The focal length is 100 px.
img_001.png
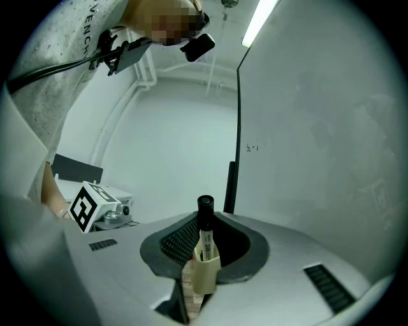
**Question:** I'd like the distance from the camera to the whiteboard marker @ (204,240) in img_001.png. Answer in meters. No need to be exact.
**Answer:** 0.1 metres

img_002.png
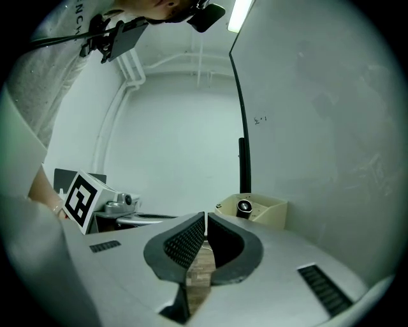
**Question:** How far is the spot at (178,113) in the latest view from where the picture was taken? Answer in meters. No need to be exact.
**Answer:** 1.5 metres

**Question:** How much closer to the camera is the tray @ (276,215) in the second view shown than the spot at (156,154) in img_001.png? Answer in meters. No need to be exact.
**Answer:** 1.4 metres

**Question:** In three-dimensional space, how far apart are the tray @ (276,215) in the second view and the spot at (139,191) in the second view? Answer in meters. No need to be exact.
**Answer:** 1.6 metres

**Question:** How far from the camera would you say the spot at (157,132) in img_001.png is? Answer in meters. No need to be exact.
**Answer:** 1.6 metres

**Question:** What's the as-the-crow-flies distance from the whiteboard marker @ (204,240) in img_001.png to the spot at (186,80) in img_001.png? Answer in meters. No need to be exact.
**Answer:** 2.8 metres

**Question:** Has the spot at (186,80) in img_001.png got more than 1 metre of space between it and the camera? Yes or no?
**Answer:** yes

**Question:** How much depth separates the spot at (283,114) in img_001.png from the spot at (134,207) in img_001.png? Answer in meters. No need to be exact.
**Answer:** 1.2 metres

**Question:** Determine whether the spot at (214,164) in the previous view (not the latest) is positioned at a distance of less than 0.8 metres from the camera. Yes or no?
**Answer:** no

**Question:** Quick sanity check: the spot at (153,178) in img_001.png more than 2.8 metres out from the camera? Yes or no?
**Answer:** no

